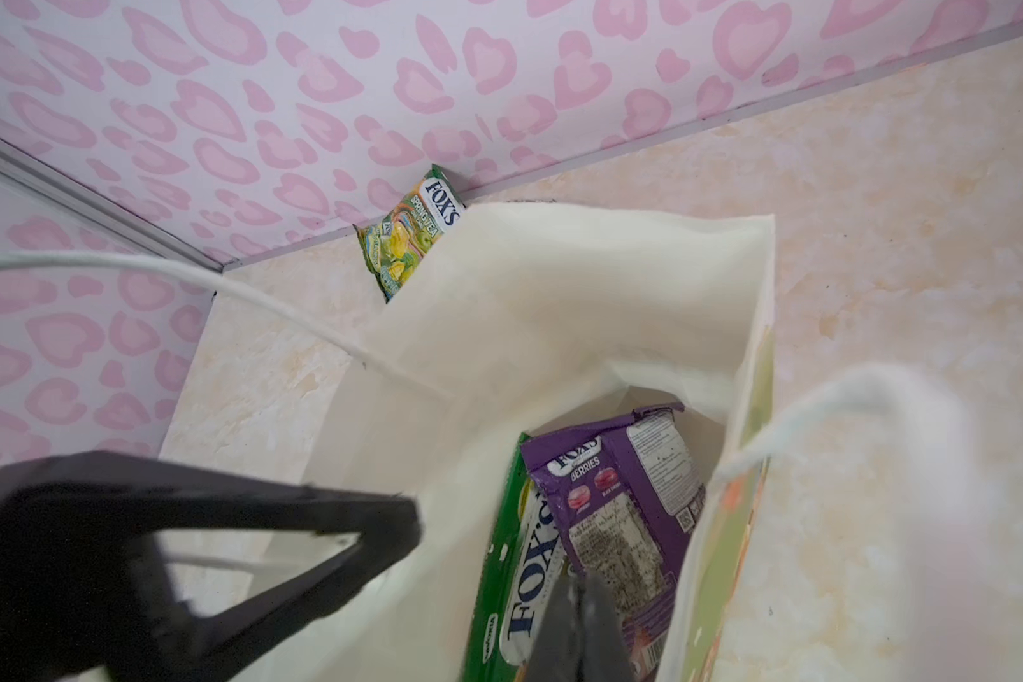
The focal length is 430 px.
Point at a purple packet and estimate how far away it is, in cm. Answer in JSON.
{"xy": [615, 474], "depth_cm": 27.5}
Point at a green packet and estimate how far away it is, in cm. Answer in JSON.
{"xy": [395, 242], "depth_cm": 54.9}
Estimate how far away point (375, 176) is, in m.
0.59
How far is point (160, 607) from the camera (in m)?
0.10
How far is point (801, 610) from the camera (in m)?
0.30
